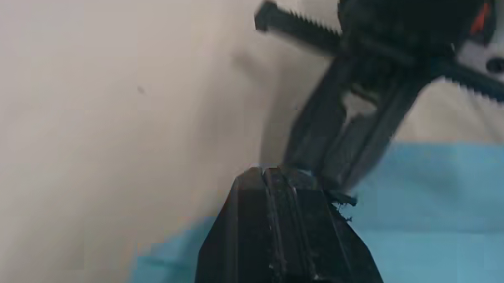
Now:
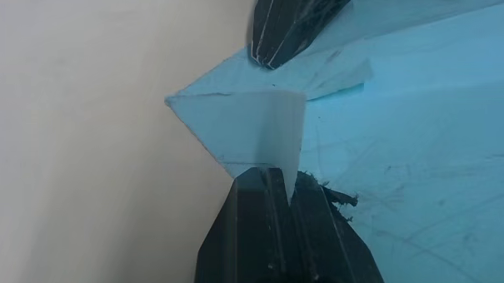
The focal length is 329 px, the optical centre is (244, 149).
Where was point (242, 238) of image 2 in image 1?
on the gripper
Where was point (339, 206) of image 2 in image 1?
on the gripper
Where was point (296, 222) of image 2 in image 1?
on the gripper
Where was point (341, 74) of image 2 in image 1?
hidden
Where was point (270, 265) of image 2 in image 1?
on the gripper
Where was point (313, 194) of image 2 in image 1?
on the gripper
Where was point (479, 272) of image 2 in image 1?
out of view
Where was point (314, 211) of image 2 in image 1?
on the gripper
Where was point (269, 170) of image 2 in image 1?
on the gripper
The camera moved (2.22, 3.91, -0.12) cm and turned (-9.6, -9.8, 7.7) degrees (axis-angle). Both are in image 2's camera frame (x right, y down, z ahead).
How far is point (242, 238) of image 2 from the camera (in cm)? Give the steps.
In image 1: it moves with the camera, so can't triangulate
Depth by eye ~ 6.1 cm
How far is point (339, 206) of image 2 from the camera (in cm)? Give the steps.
In image 1: it moves with the camera, so can't triangulate
Depth by eye ~ 8.7 cm
